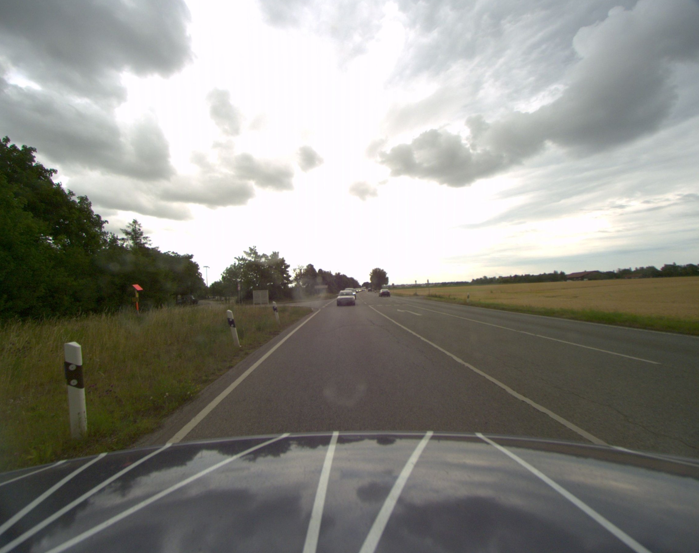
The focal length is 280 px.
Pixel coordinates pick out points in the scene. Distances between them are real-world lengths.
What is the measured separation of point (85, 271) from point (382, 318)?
16106 millimetres

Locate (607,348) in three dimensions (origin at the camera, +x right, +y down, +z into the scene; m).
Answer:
(6.59, 1.87, 7.36)

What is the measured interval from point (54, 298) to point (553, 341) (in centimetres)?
2001

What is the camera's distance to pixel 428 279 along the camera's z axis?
140 feet

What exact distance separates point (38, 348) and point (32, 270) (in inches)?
271

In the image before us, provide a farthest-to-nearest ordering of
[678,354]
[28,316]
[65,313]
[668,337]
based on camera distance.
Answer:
[65,313] > [28,316] > [668,337] > [678,354]

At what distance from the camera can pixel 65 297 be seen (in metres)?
12.6

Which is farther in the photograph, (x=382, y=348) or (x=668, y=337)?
(x=668, y=337)

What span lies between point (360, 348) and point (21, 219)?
1359 centimetres

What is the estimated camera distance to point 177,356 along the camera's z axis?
726cm

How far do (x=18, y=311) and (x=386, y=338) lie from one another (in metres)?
14.5

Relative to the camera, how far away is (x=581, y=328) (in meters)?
10.9

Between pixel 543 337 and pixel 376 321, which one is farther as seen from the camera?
pixel 376 321

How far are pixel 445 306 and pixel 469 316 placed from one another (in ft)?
29.4

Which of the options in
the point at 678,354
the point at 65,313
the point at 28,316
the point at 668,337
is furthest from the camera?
the point at 65,313

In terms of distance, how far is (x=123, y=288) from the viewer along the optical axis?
54.6 feet

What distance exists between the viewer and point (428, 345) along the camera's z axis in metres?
7.97

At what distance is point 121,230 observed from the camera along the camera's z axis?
46763mm

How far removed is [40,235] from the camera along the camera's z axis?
1153cm

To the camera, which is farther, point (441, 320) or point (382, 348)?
point (441, 320)

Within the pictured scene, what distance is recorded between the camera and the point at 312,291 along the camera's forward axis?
75.1 meters

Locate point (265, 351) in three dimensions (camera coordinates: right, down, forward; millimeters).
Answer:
(-2291, 2047, 7332)

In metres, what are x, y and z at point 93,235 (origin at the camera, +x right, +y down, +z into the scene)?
(-18.61, -2.98, 19.48)
